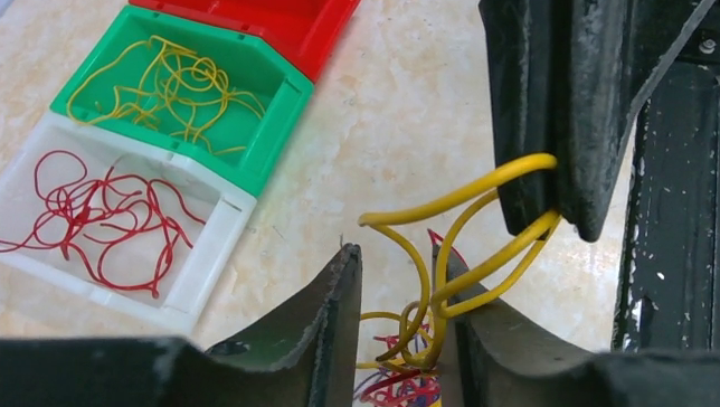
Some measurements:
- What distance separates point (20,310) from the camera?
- 17.2 inches.
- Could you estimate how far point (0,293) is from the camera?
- 17.5 inches.
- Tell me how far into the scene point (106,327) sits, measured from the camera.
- 16.5 inches.
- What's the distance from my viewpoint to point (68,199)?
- 15.9 inches.
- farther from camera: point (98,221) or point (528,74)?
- Point (98,221).
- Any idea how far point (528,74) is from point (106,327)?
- 17.4 inches.
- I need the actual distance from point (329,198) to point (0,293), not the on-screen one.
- 11.8 inches.
